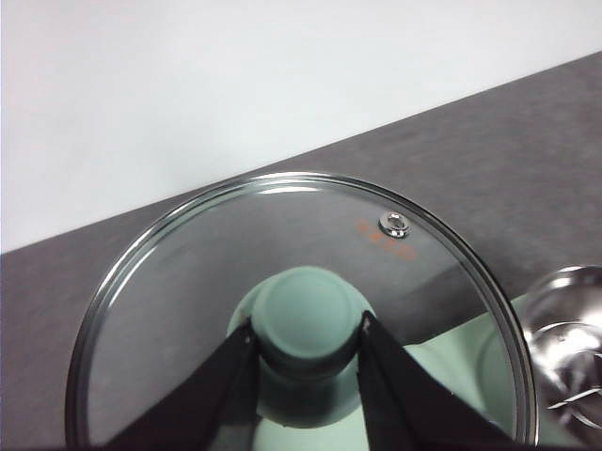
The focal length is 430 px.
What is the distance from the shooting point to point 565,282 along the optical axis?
1.069ft

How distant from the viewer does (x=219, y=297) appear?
0.585 ft

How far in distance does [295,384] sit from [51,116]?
16.05 inches

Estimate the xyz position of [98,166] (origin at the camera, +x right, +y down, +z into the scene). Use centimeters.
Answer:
(-23.2, -6.6, 47.4)

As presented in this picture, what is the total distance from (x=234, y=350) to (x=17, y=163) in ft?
1.44

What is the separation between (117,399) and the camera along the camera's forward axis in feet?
0.48

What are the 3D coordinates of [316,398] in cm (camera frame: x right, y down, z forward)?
(0.2, 4.7, 11.5)

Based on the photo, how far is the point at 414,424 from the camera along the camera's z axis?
70 mm

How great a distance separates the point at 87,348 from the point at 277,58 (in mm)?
392

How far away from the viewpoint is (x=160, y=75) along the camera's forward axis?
1.395 feet

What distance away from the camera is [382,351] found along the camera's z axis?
0.310ft

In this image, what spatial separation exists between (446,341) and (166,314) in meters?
0.25

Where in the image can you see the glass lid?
(169,301)

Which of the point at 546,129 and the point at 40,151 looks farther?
the point at 546,129

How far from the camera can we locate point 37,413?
0.40 metres

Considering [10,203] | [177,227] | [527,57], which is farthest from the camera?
[527,57]

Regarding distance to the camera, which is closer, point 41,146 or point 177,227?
point 177,227

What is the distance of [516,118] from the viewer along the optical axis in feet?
2.10
